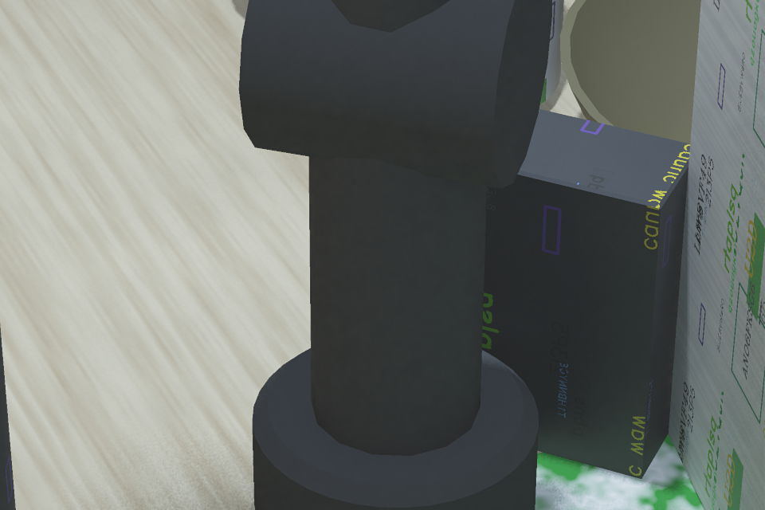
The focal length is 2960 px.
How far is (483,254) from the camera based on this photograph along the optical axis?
0.720 meters

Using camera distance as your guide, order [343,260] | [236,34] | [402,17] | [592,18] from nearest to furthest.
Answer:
[402,17]
[343,260]
[592,18]
[236,34]

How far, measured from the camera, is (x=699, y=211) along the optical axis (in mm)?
742

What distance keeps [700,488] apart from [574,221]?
0.082 metres

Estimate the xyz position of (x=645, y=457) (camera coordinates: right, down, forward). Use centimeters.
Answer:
(6.9, 5.3, 77.7)

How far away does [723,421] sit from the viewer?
0.744 meters

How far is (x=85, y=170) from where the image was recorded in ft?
2.975

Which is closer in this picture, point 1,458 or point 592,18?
point 1,458

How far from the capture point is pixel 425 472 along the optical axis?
0.727m

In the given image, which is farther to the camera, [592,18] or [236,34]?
[236,34]

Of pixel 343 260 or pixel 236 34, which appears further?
pixel 236 34

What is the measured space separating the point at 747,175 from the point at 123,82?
304mm

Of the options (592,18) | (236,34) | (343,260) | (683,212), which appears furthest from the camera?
(236,34)

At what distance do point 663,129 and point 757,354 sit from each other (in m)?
0.208

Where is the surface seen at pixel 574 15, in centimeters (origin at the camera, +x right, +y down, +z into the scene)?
(5.8, -7.2, 89.3)

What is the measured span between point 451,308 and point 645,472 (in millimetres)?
98

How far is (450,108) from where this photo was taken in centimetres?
66.3

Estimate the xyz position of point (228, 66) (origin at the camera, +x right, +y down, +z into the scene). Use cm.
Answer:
(-5.0, -6.1, 95.8)

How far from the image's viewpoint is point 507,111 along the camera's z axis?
673 millimetres

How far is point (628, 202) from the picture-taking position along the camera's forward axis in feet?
2.408

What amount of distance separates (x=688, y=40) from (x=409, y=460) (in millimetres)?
250

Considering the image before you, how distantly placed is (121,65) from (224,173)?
0.240 feet

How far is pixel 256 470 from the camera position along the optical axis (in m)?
0.749
